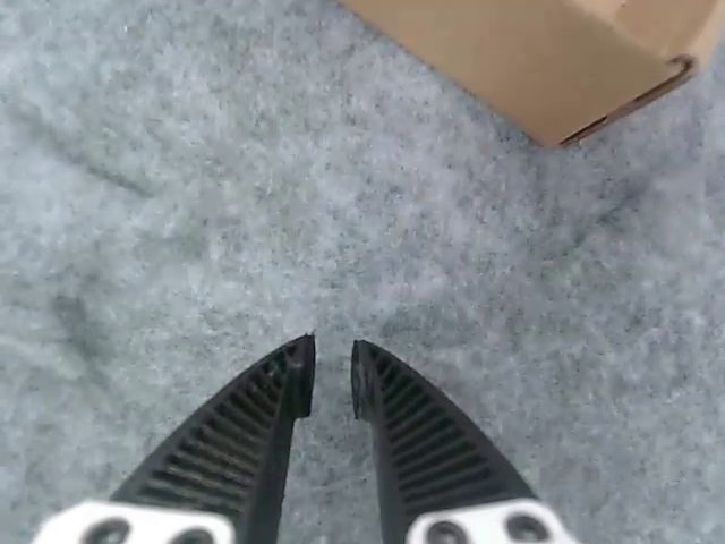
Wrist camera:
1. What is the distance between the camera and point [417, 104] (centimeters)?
Point [417, 104] sits about 15.4 cm away.
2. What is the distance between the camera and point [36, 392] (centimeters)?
Looks like 12.5 cm.
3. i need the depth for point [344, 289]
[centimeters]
Estimated at 14.3 cm.
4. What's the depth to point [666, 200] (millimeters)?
Point [666, 200] sits about 160 mm away.
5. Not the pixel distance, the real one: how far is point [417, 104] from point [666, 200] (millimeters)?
I get 83 mm.
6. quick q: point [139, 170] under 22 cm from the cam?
yes
